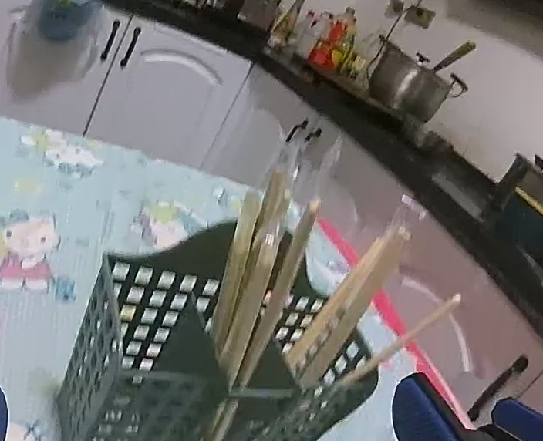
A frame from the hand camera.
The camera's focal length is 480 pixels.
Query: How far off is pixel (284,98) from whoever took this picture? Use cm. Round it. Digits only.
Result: 128
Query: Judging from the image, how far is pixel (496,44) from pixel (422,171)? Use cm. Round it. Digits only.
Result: 88
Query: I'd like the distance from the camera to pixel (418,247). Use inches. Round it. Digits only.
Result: 32
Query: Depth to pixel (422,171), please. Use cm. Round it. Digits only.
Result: 83
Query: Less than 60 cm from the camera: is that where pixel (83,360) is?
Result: yes
